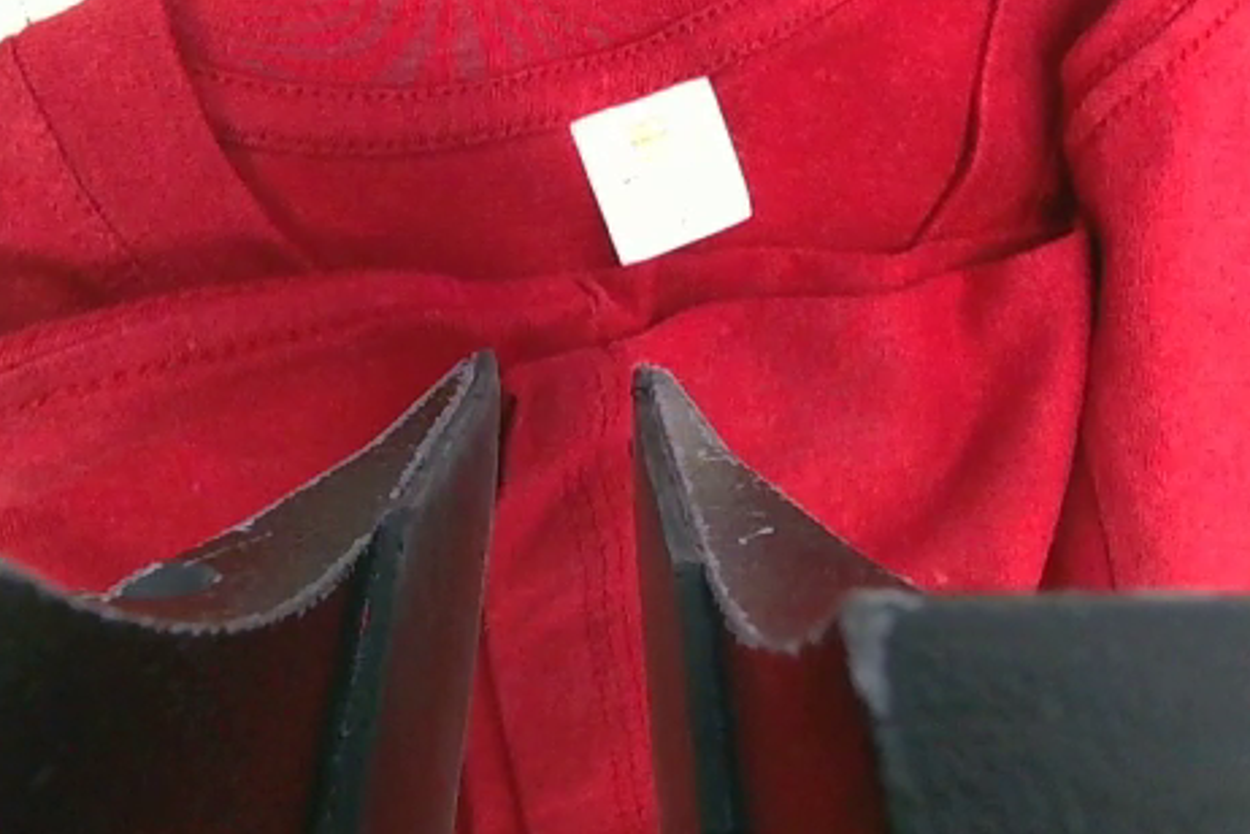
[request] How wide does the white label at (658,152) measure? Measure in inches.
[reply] 1.0 inches
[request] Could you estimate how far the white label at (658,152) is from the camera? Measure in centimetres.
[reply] It's 18.4 centimetres away.
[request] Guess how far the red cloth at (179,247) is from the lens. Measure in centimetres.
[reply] Depth: 15.8 centimetres.
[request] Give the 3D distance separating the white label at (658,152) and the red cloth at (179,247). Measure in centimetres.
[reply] I'd say 7.9 centimetres.
